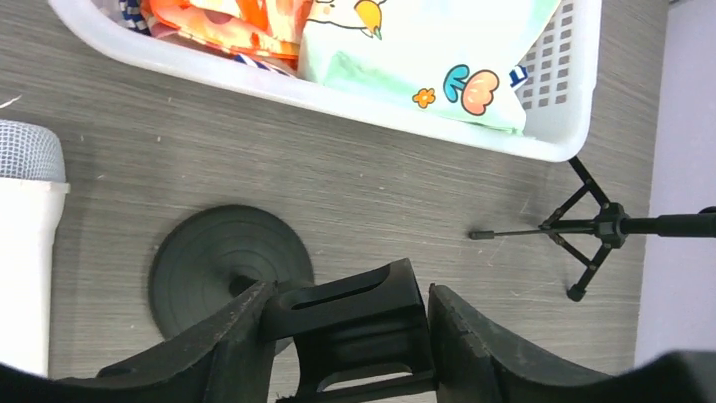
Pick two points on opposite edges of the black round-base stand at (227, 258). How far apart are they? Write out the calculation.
True size ~ 10.5 cm
Edge pixels: (148, 288), (295, 233)
Apparent size = sqrt((295 - 148)**2 + (288 - 233)**2) = 157 px
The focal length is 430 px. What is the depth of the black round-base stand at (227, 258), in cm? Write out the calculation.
Distance from the camera = focal length * true size / apparent size = 430 * 10.5 / 157 = 28.8 cm
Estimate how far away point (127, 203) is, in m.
0.27
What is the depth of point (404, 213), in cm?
37.6
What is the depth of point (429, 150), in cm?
38.6
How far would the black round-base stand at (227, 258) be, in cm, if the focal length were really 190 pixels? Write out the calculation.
Distance from the camera = focal length * true size / apparent size = 190 * 10.5 / 157 = 12.7 cm
